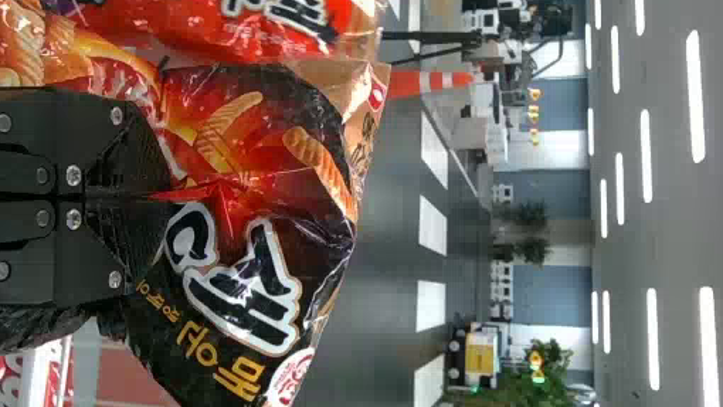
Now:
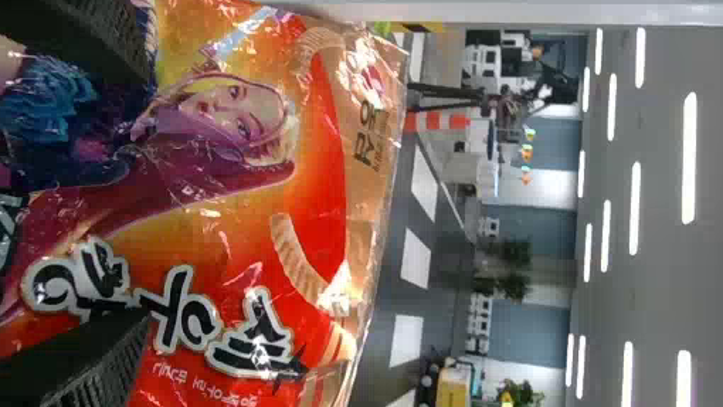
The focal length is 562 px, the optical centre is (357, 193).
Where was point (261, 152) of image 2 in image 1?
out of view
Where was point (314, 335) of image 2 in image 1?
[337, 5]
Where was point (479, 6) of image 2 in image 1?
out of view
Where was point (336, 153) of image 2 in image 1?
out of view
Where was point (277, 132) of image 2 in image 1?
out of view
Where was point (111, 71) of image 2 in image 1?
out of view
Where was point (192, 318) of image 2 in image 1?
out of view
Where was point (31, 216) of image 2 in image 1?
out of view
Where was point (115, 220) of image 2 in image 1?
out of view
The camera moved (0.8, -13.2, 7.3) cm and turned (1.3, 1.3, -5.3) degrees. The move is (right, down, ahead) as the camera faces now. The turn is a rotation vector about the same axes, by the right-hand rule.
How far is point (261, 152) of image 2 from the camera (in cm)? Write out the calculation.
Match in image 1: out of view, so can't triangulate
Depth by eye ≈ 18.5 cm
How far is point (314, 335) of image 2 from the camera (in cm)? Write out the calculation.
Match in image 1: (337, 5)
Lens distortion: small
Corrected for the turn = (337, 5) rotated by (-1.3, -1.3, 5.3) degrees = (341, 17)
Disparity in y = 17 − 335 = -318 px
Pixels from centre = 17 − 193 = -176 px
Depth = (focal length × move down − pixels from centre × move ahead) / disparity = (562 × (-13.2) − (-176) × 7.3) / (-318) = (-7418.4 − (-1284.8)) / (-318) = -6133.6 / (-318) = 19.3 cm
